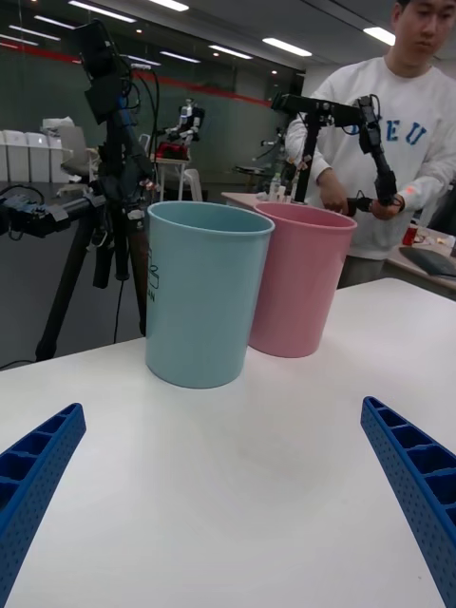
From the camera, how far is the surface at <201, 53>, in cm? No need to be exact. Don't use digits. four hundred seventy centimetres
Less than 40 centimetres from the camera: is that where the surface at <418, 123> is? Write 1 for yes and 0 for no. 0
24 centimetres: is the surface at <142, 253> farther than that from the camera? Write 1 for yes and 0 for no. 1
So is the surface at <253, 126> further from the camera than 300 centimetres, would you say? Write 1 for yes and 0 for no. 1
How far from the camera would you say the surface at <68, 382> is, in cm? No need to be exact. Don't use digits. forty-five centimetres
Along the viewing direction, how far away is the surface at <346, 26>, in cm? No need to be exact. Don't use digits. four hundred fourteen centimetres
